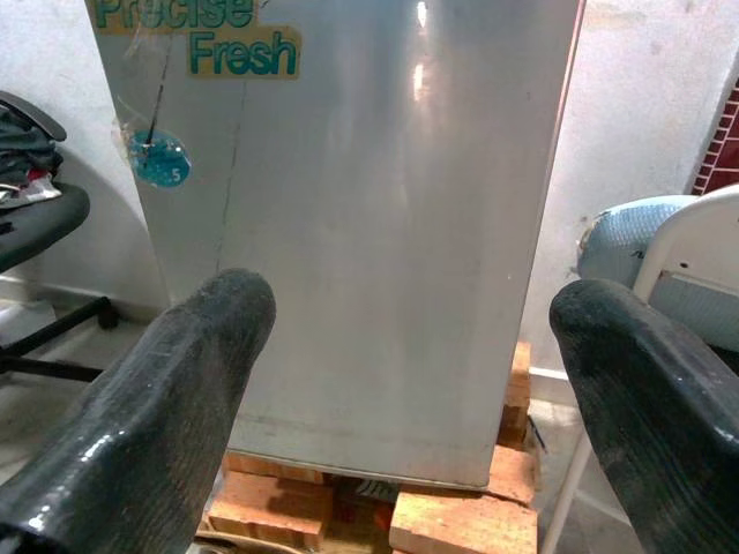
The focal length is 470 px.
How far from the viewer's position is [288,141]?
1.507 feet

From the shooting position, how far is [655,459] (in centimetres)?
6.8

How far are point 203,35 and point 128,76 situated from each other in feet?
0.321

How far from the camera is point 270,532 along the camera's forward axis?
80.4cm

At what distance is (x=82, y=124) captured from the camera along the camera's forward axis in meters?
1.059

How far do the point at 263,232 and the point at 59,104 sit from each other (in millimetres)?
855

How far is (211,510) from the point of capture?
0.823 meters

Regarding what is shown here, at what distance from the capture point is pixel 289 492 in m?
0.847

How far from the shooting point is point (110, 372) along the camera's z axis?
64 millimetres

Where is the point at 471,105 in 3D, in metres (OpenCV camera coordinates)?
(0.091, -0.147, 0.415)

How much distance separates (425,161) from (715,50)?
0.573m

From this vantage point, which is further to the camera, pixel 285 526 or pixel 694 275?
pixel 285 526

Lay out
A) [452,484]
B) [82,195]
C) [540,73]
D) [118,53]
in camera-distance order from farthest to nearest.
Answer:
[82,195], [452,484], [118,53], [540,73]

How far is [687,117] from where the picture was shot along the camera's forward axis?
29.42 inches

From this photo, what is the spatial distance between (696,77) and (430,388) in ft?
2.073

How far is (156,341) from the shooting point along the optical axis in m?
0.068

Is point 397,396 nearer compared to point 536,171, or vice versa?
point 536,171

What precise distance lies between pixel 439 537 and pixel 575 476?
226 millimetres

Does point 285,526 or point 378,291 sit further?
point 285,526

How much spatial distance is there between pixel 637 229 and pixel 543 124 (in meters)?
0.225

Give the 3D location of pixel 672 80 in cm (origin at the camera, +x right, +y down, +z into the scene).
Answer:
(47.4, -29.8, 73.1)

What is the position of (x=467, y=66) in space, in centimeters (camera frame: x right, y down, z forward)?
(8.3, -17.5, 39.9)

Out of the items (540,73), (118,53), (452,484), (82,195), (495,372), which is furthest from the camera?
(82,195)
